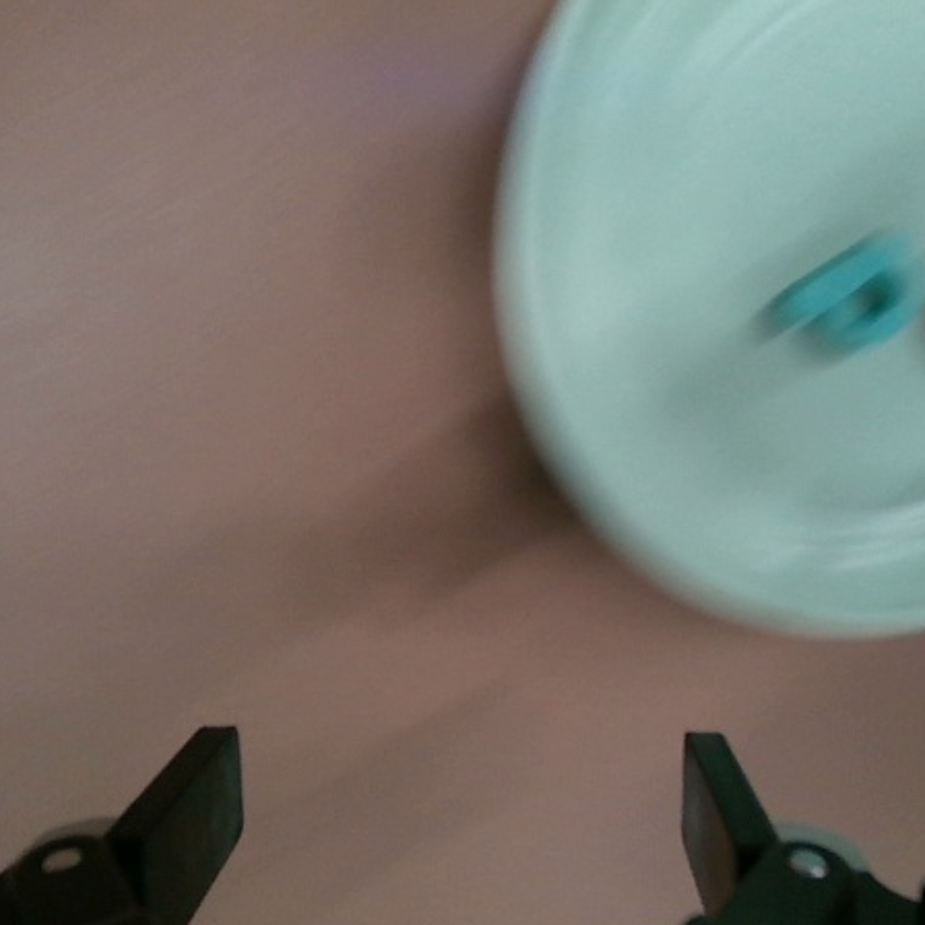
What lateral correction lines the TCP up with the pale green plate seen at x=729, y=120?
right: 6 centimetres

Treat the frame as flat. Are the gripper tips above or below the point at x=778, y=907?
above

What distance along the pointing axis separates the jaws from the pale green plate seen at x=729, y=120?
4 centimetres

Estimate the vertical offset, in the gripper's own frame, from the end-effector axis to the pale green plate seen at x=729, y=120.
up: 14 centimetres

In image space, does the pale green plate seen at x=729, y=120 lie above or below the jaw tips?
above

